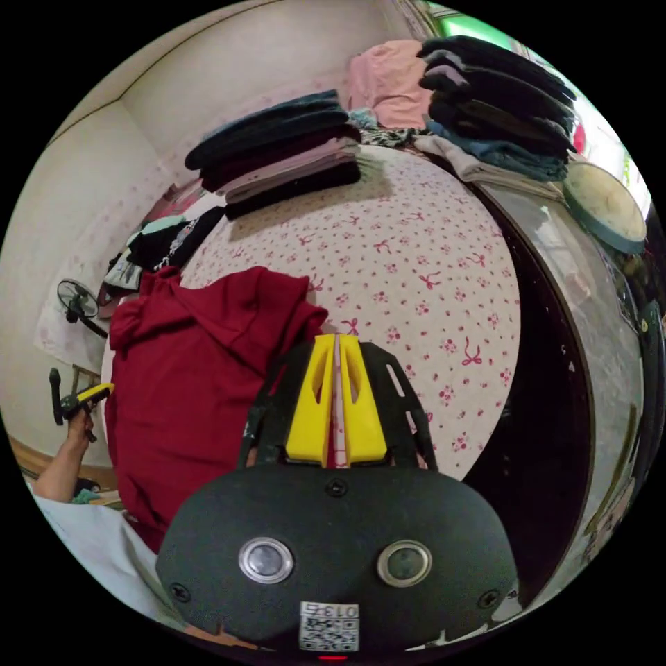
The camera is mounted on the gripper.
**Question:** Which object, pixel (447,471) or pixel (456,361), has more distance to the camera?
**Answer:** pixel (456,361)

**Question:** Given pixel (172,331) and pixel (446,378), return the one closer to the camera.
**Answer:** pixel (446,378)

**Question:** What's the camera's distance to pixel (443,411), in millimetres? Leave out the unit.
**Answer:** 162

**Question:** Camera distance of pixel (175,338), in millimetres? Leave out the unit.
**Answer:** 272

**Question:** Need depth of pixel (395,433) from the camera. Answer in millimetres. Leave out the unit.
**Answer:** 64

